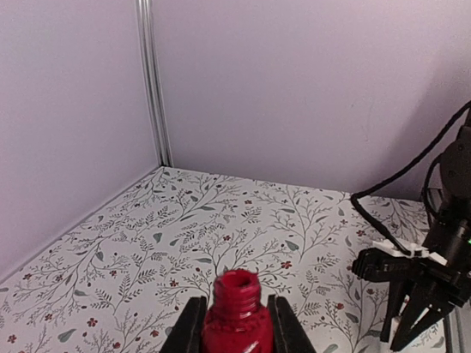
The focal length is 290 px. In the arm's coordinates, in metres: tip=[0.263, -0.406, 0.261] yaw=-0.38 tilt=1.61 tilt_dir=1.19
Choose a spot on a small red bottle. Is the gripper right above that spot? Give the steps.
Small red bottle: at (237, 337)
Where the gripper would land: below the picture
Gap right in the picture ≈ 0.002 m
Gap up in the picture ≈ -0.023 m, after correcting for the viewing angle (in raw pixels, the point is above the landing spot)
Picture right, in the arm's axes = (cos(yaw), sin(yaw)) = (cos(-0.38), sin(-0.38)) = (0.929, -0.371)
Picture up, in the arm's axes = (-sin(yaw), cos(yaw)) = (0.371, 0.929)
Move = gap right × picture right + gap up × picture up = 0.002 × (0.929, -0.371) + (-0.023) × (0.371, 0.929) = (-0.007, -0.022) m
Goal = tip + move = (0.263, -0.406) + (-0.007, -0.022) = (0.256, -0.428) m
Distance to move = √((-0.007)² + (-0.022)²) = 0.023 m
Lined up (within 0.02 m)? 0.023 ≥ 0.02, so no
